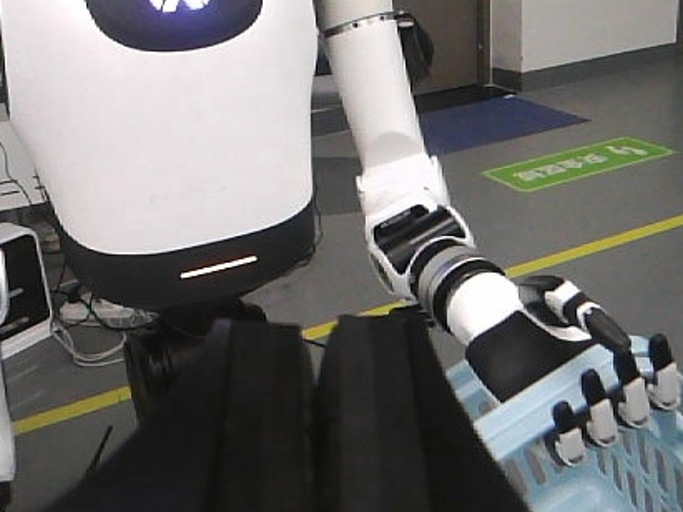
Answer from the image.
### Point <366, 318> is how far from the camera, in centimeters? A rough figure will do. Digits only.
12

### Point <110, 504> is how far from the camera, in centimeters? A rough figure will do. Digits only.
8

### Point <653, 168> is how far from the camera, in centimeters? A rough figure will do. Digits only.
329

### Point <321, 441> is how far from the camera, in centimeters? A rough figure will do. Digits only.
10

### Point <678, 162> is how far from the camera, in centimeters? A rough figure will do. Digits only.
332

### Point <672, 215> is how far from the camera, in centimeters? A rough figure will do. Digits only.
285

